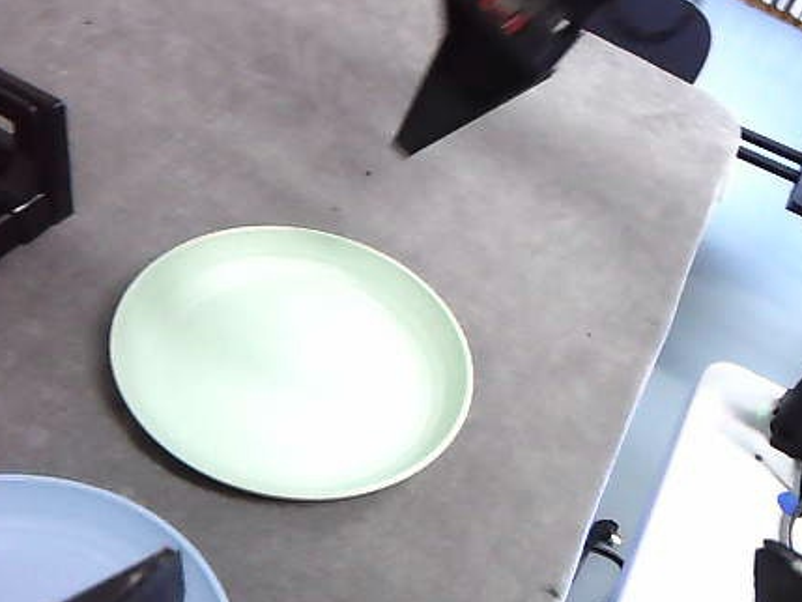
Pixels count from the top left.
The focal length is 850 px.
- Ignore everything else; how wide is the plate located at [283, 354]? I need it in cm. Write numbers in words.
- twenty centimetres
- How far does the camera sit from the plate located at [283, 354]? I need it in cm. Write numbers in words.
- fifty centimetres
